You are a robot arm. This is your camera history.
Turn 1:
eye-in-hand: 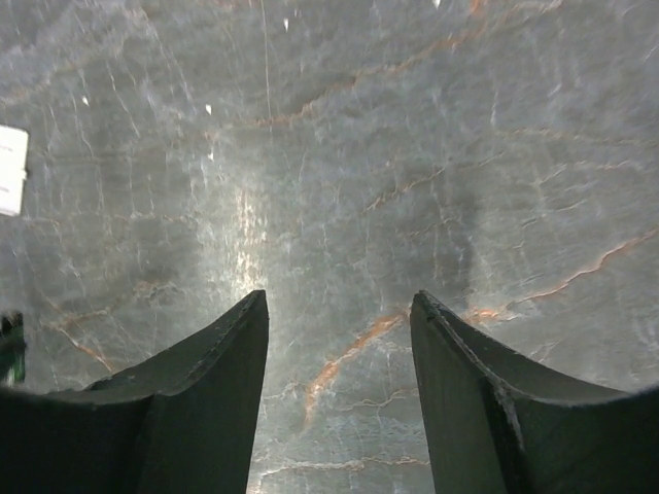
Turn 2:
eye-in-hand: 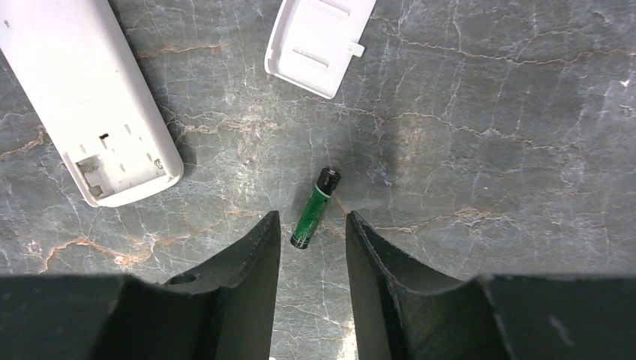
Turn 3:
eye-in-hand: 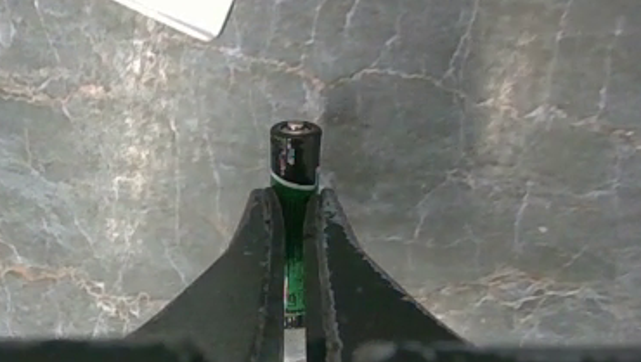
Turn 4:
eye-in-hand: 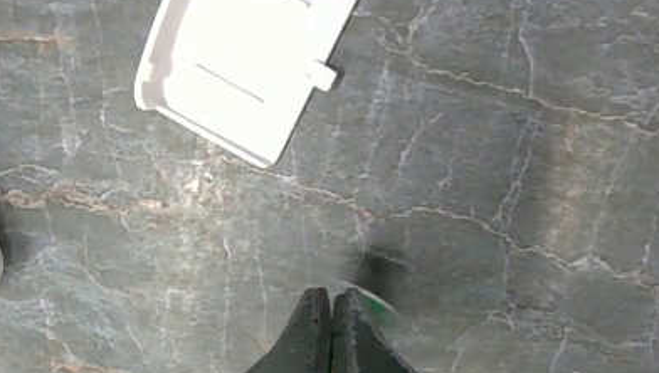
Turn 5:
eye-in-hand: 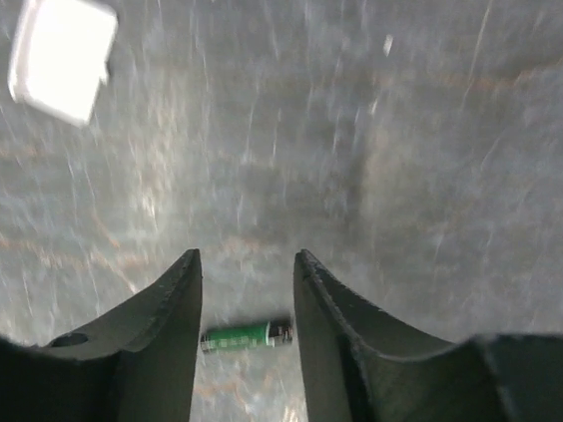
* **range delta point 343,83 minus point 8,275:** -37 mm
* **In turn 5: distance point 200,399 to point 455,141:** 172 mm
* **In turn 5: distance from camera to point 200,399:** 219 mm
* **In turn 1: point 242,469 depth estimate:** 111 mm
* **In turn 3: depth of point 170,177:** 176 mm
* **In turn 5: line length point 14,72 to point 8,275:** 102 mm
